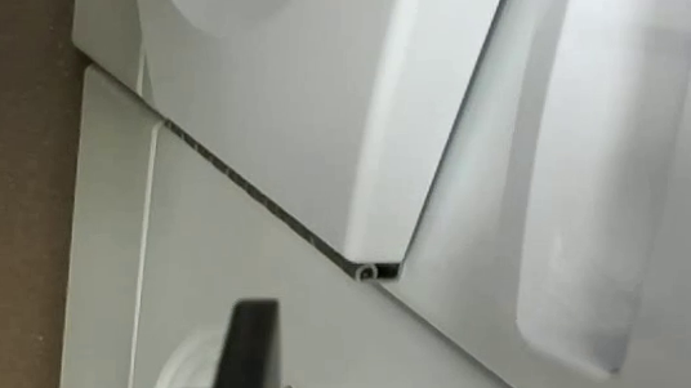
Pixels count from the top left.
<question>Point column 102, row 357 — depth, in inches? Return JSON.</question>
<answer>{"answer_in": 29.4}</answer>
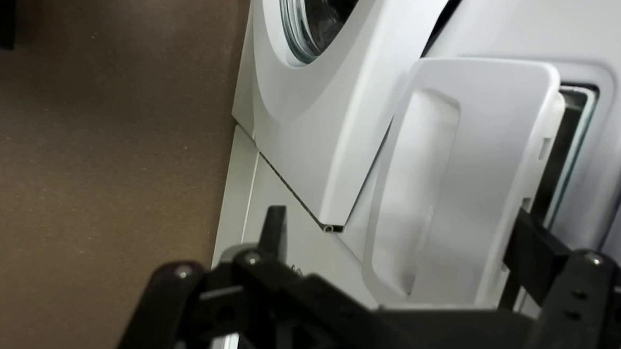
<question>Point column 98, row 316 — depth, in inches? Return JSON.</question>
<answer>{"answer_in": 32.8}</answer>
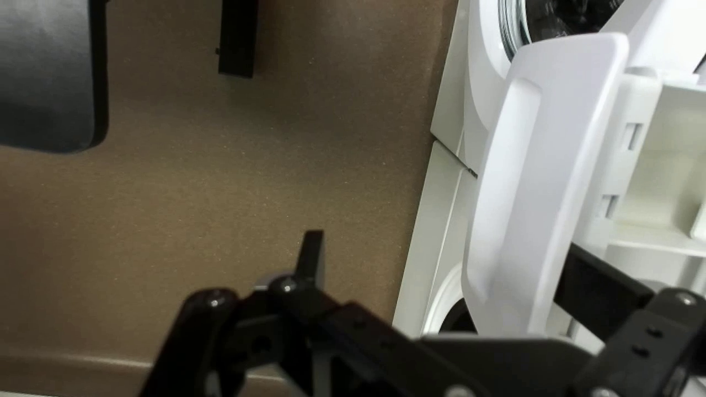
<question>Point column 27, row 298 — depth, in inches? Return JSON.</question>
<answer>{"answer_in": 37.0}</answer>
